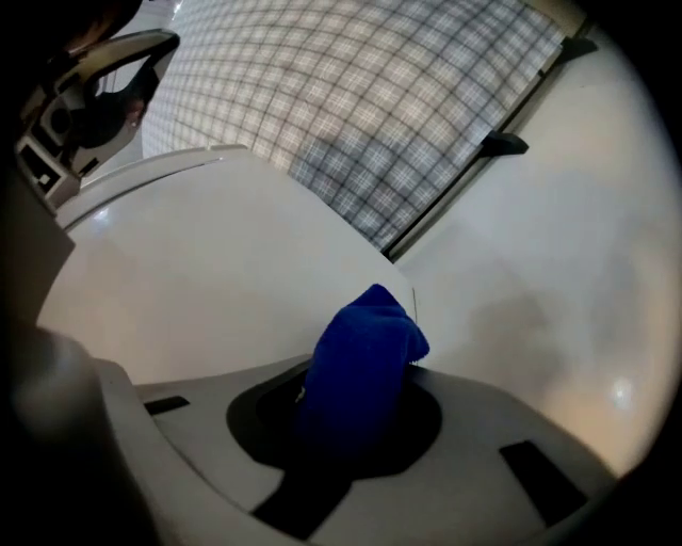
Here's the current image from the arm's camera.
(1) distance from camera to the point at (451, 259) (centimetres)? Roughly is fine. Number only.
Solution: 28
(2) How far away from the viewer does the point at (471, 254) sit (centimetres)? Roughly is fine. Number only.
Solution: 23
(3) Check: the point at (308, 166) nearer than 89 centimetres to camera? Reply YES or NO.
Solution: YES
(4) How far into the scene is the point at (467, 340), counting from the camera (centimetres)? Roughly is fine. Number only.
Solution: 17
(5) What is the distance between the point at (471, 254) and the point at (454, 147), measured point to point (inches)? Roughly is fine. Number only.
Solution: 10
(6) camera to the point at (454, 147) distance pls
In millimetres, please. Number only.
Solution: 271
